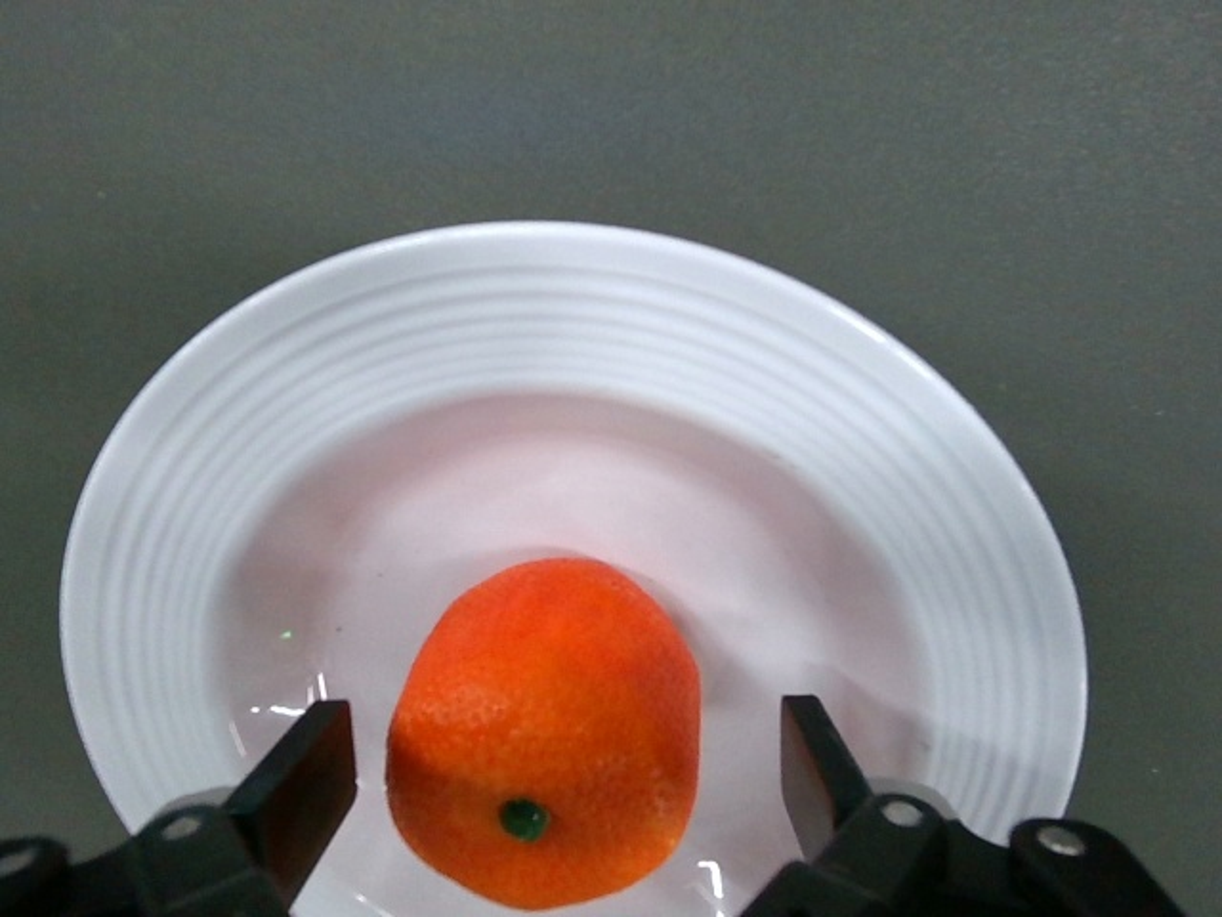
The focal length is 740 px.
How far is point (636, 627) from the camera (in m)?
0.15
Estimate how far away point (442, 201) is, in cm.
15.3
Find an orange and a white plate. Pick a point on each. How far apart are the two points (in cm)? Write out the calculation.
Orange: at (545, 740), depth ≈ 12.8 cm
White plate: at (434, 409), depth ≈ 14.7 cm
Gap in the image plane ≈ 6.3 cm
Depth gap = 14.7 - 12.8 = 1.9 cm
Straight-line distance = √(gap in the image plane² + depth gap²) = √(6.3² + 1.9²) = 6.6 cm
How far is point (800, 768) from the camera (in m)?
0.13
